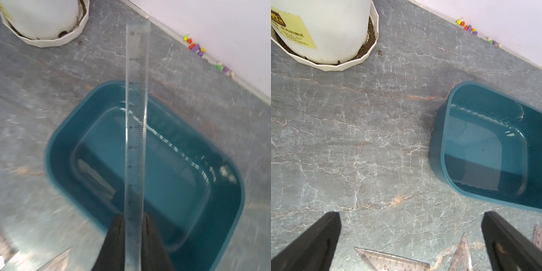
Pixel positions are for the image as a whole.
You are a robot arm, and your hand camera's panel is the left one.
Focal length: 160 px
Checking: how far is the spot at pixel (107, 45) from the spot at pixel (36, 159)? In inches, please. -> Approximately 9.2 in
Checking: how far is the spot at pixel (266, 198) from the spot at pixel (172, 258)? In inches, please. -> Approximately 7.4 in
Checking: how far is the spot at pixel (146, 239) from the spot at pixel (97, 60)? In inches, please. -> Approximately 11.8 in
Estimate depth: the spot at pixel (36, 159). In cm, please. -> Approximately 25.4 cm
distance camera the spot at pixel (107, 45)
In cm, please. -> Approximately 31.4 cm
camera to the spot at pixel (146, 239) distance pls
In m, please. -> Approximately 0.074 m
